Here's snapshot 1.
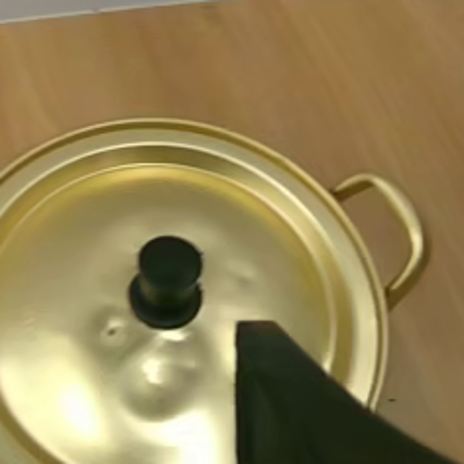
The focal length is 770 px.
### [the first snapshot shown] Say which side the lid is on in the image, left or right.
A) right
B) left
B)

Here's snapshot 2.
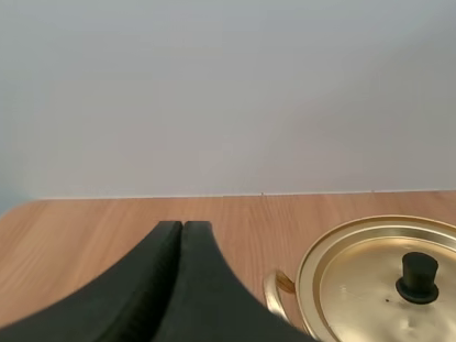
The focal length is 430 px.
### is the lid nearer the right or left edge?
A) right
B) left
A)

